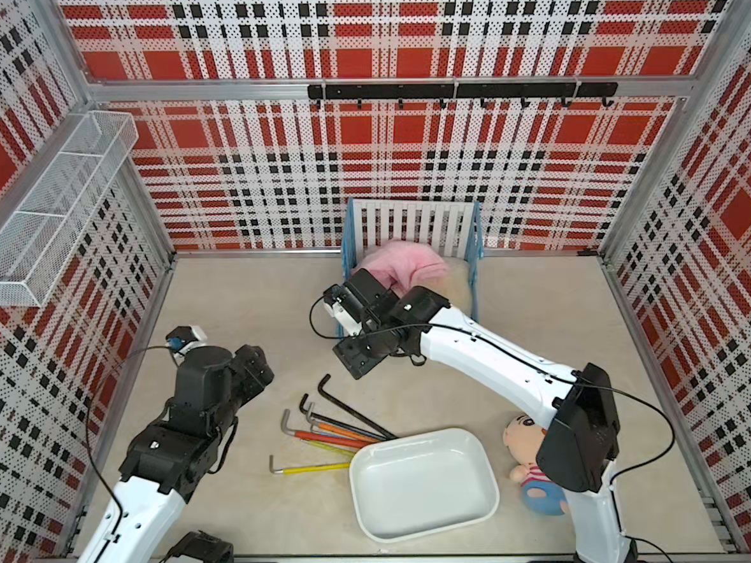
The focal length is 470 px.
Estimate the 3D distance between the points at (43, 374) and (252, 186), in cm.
58.9
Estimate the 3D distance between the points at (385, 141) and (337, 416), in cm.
60.3
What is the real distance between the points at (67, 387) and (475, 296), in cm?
83.1
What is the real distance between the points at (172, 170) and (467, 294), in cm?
73.7
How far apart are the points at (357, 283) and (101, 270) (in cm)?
64.8
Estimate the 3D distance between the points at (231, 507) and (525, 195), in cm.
95.7
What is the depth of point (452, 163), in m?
1.10
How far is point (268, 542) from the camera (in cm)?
80.3
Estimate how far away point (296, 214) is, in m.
1.21
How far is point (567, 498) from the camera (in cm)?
59.2
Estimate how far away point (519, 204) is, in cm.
119.2
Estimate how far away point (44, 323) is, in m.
0.82
